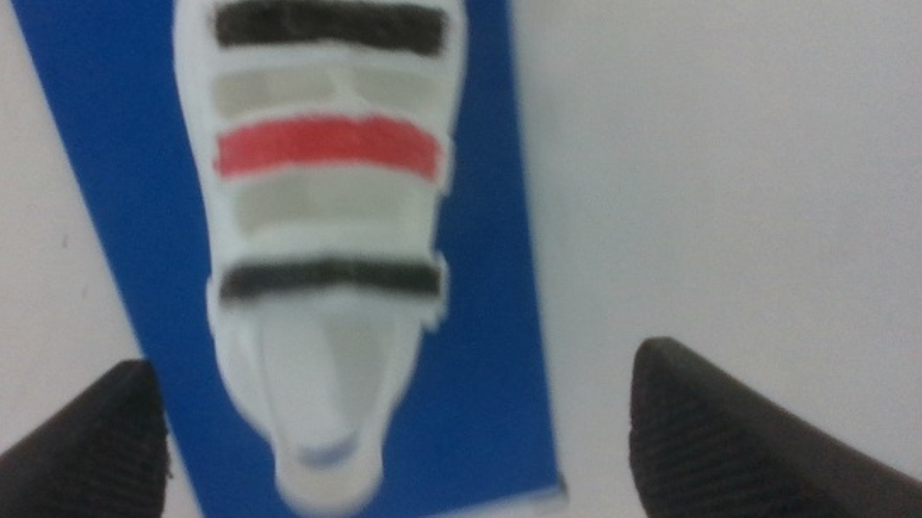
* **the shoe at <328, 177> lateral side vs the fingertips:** Left
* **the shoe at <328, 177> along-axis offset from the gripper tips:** 1.1 centimeters
